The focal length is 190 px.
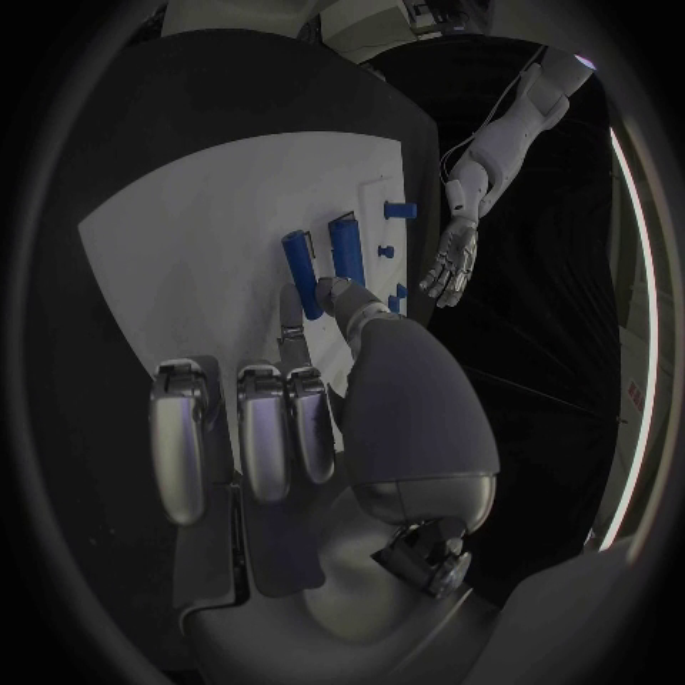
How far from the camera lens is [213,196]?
0.298 ft

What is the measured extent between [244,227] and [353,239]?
0.291ft

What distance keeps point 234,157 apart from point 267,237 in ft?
0.17

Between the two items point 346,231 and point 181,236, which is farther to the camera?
point 346,231

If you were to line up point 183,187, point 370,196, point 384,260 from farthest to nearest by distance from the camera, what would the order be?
1. point 384,260
2. point 370,196
3. point 183,187

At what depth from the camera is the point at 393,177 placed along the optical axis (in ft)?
0.82

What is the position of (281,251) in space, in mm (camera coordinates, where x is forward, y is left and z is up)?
(140, 43, 56)

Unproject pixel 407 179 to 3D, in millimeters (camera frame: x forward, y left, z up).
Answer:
(306, -134, 251)

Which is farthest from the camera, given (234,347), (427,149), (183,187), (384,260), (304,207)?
(427,149)

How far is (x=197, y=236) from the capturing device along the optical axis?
0.09m

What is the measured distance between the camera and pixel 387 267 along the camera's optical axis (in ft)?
0.92

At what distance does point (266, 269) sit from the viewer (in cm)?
13.3

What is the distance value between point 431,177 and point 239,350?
0.60m

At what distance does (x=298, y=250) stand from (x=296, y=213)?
0.128 ft

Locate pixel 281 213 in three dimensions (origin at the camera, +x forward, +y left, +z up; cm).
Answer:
(13.2, 4.3, 7.9)

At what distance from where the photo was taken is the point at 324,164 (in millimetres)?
151

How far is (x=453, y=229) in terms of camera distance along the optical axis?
0.33 m

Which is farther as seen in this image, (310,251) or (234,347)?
(310,251)

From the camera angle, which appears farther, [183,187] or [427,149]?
[427,149]

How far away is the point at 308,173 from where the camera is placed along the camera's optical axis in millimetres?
141

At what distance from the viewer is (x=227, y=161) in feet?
0.30

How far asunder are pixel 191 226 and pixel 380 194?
8.84 inches

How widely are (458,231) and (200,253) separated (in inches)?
16.71
